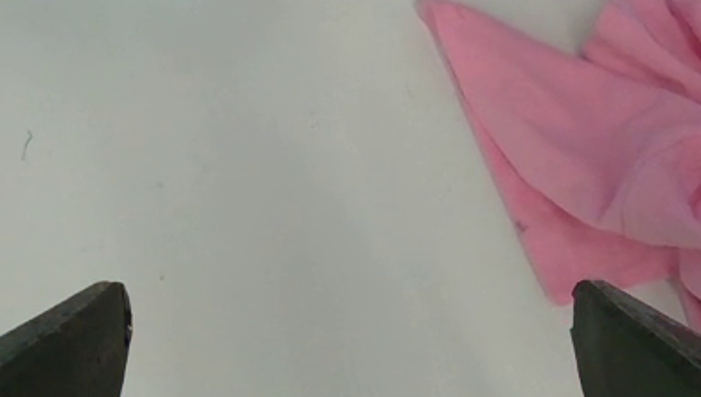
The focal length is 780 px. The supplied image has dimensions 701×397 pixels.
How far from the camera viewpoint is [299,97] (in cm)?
41.6

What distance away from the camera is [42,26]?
0.45 meters

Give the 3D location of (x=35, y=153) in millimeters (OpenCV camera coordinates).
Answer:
(-172, -24, 424)

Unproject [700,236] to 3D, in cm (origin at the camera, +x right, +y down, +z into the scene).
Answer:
(14.0, 1.5, 30.8)

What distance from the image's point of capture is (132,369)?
1.268 feet

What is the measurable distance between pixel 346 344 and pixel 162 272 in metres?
0.10

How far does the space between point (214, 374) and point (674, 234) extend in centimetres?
22.2

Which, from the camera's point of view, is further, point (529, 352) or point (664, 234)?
point (529, 352)

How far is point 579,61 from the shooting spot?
38.3 centimetres

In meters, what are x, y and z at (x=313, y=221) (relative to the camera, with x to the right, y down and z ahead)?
(-0.019, 0.012, 0.397)

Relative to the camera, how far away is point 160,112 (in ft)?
1.39

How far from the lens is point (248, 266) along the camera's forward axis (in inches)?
15.53

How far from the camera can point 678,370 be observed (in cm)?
10.0

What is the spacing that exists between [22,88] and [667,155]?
33.9 centimetres

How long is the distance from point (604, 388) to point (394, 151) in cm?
27.9

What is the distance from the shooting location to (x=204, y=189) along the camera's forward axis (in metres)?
0.41

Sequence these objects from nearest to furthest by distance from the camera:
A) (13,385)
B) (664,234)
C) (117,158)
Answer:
(13,385) → (664,234) → (117,158)

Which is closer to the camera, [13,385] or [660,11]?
[13,385]

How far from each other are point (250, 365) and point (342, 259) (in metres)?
0.07

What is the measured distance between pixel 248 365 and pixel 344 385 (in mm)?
48

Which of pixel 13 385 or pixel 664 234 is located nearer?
pixel 13 385

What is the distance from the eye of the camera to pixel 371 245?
39.1 cm

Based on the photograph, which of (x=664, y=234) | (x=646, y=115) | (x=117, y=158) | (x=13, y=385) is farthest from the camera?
(x=117, y=158)
